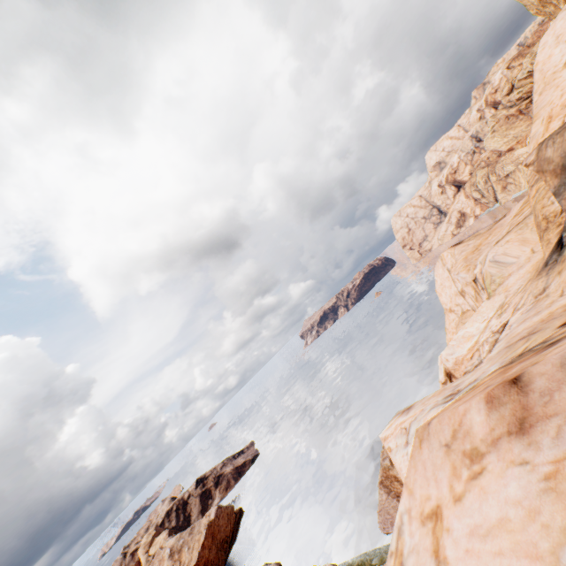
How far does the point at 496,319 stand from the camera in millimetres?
15234

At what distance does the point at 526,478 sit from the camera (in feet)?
9.07

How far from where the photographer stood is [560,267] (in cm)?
1062

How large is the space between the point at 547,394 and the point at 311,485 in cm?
6518

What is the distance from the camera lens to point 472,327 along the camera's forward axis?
1684cm

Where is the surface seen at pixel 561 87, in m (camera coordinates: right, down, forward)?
(17.14, -12.07, 17.44)

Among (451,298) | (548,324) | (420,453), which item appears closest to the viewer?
(420,453)

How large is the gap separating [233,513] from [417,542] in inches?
3120

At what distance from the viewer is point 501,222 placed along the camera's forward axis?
23438 millimetres

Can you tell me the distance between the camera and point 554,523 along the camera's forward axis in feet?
7.52

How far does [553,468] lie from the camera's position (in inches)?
101

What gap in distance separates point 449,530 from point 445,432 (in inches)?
51.1

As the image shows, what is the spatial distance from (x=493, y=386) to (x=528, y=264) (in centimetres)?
1536

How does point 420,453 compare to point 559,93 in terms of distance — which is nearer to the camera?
point 420,453

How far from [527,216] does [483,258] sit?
4.11m

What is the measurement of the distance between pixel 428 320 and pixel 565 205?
2828 inches

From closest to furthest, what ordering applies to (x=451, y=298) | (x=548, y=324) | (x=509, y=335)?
(x=548, y=324) < (x=509, y=335) < (x=451, y=298)

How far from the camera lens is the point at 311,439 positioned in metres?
73.9

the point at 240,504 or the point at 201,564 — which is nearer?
the point at 201,564

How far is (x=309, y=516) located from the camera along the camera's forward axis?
48.4 metres

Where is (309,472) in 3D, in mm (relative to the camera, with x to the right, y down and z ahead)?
(5586, 40617, 60594)

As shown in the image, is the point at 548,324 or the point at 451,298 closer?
the point at 548,324

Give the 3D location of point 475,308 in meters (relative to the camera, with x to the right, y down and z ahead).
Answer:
(18.83, 2.47, 27.70)
